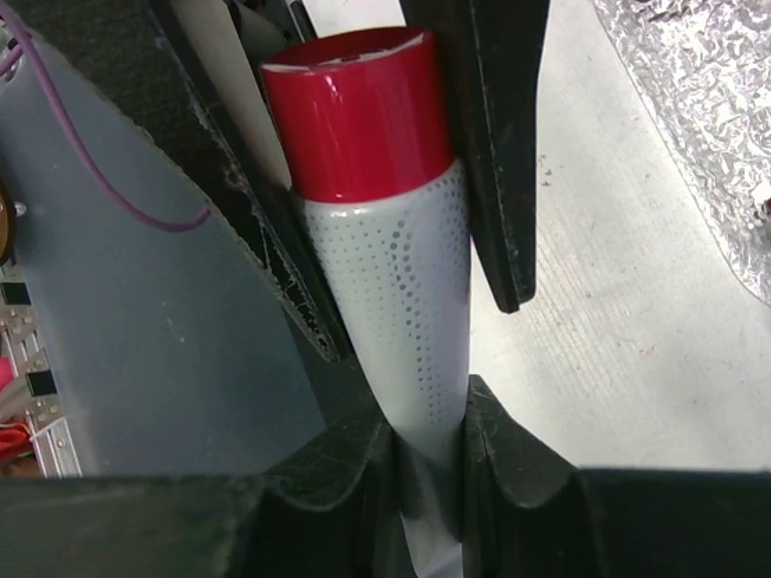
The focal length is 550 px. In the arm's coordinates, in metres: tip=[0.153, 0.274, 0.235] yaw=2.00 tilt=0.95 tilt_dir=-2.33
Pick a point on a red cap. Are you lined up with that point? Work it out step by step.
Red cap: pixel (355, 97)
Spot straight below the gripper: (600, 342)
Error right in the picture: about 0.028 m (measured in the arm's xy plane; from this camera angle, the point appears left of the landing spot)
Error up in the picture: about 0.049 m
Picture right, in the arm's axes = (cos(yaw), sin(yaw)) = (cos(2.00), sin(2.00)) = (-0.416, 0.909)
Picture up, in the arm's axes = (-sin(yaw), cos(yaw)) = (-0.909, -0.416)
Move = error right * picture right + error up * picture up = 0.028 * (-0.416, 0.909) + 0.049 * (-0.909, -0.416) = (-0.056, 0.005) m
New position = tip + move = (0.153, 0.274) + (-0.056, 0.005) = (0.097, 0.279) m
Length of the move = sqrt((-0.056)^2 + 0.005^2) = 0.056 m
Lined up (within 0.02 m)? 0.056 >= 0.02, so no
